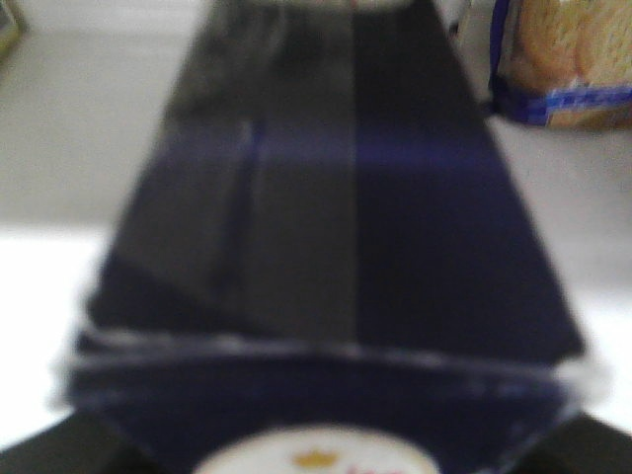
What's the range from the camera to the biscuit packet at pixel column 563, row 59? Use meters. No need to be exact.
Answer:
Estimated at 0.22 m.
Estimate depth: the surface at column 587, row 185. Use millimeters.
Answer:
The surface at column 587, row 185 sits about 226 mm away.
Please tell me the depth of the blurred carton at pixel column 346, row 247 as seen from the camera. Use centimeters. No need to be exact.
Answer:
I'd say 7 cm.
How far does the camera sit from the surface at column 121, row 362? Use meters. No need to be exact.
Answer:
About 0.06 m.
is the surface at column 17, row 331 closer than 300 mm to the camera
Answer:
Yes
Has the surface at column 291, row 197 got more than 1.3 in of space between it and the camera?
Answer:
Yes
